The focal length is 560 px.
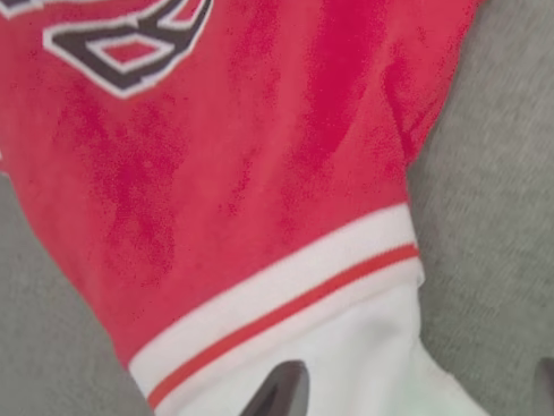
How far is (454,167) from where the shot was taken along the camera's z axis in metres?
0.14

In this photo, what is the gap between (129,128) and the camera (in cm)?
16.5

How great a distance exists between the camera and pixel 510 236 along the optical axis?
5.29 inches

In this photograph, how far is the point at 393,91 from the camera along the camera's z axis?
14.6 cm

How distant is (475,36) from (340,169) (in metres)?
0.05

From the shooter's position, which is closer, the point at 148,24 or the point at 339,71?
the point at 339,71

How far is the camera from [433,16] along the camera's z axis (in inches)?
5.73

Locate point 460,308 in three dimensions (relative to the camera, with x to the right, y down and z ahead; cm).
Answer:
(4.7, 2.6, 14.0)

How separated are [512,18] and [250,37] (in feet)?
0.22

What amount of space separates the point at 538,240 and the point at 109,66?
124 mm

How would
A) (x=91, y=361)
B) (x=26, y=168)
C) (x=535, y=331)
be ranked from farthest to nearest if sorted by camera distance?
(x=91, y=361) → (x=26, y=168) → (x=535, y=331)

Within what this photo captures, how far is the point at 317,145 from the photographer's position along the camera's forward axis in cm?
14.1

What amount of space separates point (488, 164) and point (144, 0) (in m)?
0.10

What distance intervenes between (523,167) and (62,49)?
5.00 inches

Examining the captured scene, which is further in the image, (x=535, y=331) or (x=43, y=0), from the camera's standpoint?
(x=43, y=0)

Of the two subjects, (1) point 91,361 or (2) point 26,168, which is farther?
(1) point 91,361

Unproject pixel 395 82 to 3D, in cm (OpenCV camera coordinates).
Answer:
(3.1, -3.2, 14.7)

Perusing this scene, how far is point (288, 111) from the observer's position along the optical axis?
14.3 cm

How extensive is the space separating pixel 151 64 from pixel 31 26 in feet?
0.11

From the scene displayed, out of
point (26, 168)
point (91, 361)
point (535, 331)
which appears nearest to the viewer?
point (535, 331)

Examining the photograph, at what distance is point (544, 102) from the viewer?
133mm

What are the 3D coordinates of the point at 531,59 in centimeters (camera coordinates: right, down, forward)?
(6.2, -3.7, 13.5)

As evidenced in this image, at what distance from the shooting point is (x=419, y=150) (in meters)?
0.15
